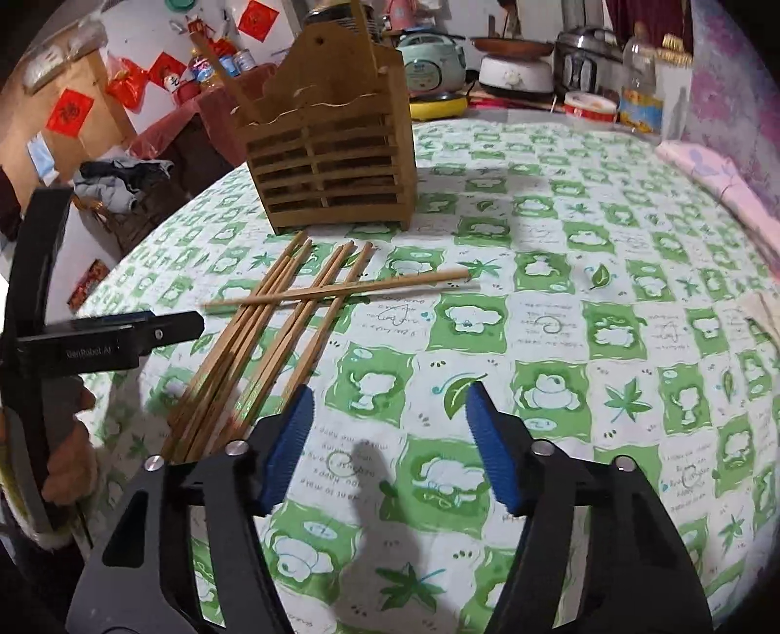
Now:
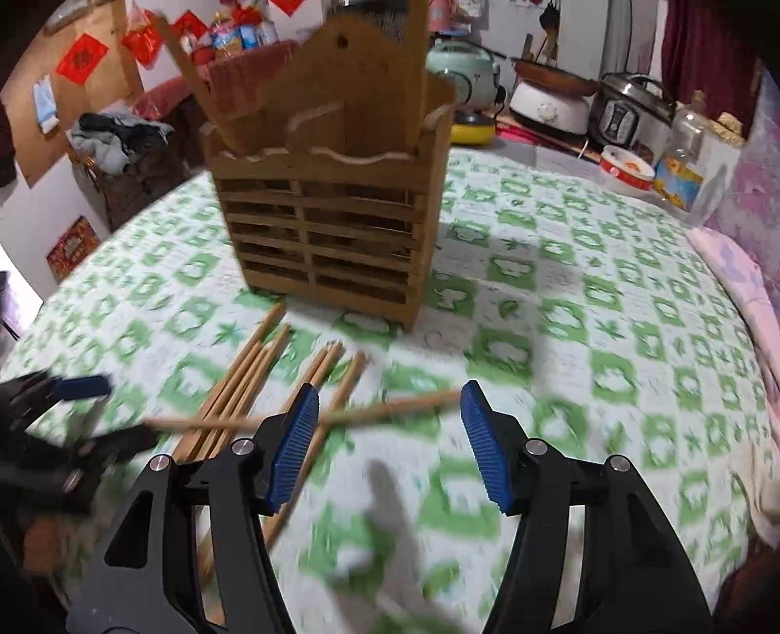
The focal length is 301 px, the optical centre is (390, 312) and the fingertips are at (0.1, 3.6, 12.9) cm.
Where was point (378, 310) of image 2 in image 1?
[378, 215]
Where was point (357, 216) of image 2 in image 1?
[349, 141]
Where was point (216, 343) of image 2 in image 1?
[252, 267]
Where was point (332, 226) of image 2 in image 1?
[333, 152]
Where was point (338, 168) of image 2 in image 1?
[331, 111]
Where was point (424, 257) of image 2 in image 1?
[402, 163]
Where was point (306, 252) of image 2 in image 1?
[318, 181]
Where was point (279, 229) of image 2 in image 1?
[297, 168]
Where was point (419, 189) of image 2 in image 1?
[386, 112]
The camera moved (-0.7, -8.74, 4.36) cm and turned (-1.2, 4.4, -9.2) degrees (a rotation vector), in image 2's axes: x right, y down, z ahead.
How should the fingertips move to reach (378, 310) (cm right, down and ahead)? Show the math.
Match in image 1: (378, 215)
Lens distortion: small
Corrected for the turn = (378, 215) rotated by (1.2, -4.4, 9.2) degrees = (371, 205)
Parallax in y = 205 - 310 = -105 px
Pixels from centre = 205 - 312 = -107 px
Depth = (focal length * move down - pixels from centre * move ahead) / parallax = (301 * (-8.74) - (-107) * 4.36) / (-105) = (-2630.74 - (-466.52)) / (-105) = -2164.22 / (-105) = 20.6 cm
Right of the camera = (x - centre x) * depth / focal length = (378 - 390) * 20.6 / 301 = -0.8 cm
Down from the camera = (y - centre y) * depth / focal length = (310 - 312) * 20.6 / 301 = -0.1 cm
From the fingertips = (right, down, depth) - fingertips = (-0.8, -0.1, 20.6) - (0.1, 3.6, 12.9) = (-0.9, -3.7, 7.7) cm
Between the fingers? no
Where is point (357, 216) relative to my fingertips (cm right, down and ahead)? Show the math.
Match in image 1: (349, 141)
Lens distortion: too large to triangulate
Estimated depth ≈ 15.5 cm
Right of the camera ≈ -1.8 cm
Down from the camera ≈ -5.2 cm
From the fingertips = (right, down, depth) - fingertips = (-1.8, -5.2, 15.5) - (0.1, 3.6, 12.9) = (-1.9, -8.8, 2.6) cm
Between the fingers? no
